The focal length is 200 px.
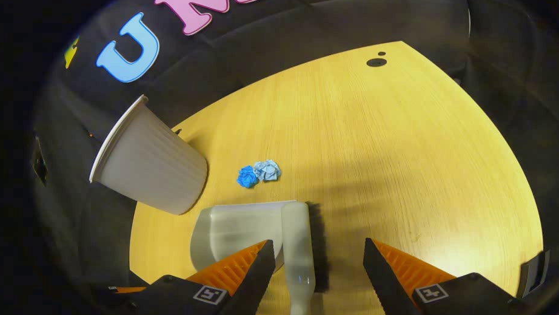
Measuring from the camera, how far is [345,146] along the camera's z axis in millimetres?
302

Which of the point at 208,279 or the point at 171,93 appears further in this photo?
the point at 171,93

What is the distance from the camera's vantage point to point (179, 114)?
2.355 ft

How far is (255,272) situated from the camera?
0.332 feet

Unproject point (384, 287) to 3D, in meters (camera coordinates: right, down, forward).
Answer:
(0.056, 0.085, 0.074)

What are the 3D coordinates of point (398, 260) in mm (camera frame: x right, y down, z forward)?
(71, 72, 87)

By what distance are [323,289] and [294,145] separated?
0.273 metres

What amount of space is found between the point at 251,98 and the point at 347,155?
38.2 centimetres

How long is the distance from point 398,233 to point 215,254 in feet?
0.961

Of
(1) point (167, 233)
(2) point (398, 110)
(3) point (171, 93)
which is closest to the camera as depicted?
(2) point (398, 110)

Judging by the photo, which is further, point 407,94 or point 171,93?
point 171,93

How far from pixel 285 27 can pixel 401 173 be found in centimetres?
53.4

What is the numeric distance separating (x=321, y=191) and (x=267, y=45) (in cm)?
51.7

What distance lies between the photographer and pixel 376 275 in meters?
0.092

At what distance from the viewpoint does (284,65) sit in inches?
22.58

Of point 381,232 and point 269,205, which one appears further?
point 269,205

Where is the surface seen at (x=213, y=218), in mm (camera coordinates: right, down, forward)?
(-129, 124, 332)

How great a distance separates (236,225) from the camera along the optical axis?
0.305m

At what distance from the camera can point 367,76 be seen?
389 mm

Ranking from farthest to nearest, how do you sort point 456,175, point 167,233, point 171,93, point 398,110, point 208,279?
point 171,93, point 167,233, point 398,110, point 456,175, point 208,279

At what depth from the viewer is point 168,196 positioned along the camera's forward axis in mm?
337

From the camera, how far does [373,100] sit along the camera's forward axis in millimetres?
335

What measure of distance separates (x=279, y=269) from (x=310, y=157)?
0.209 metres
